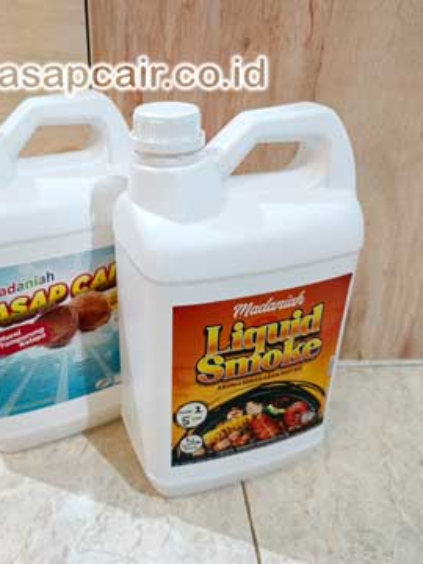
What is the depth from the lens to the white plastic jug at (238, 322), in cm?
43.6
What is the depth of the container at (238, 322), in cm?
43.6
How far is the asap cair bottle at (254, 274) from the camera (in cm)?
43.6
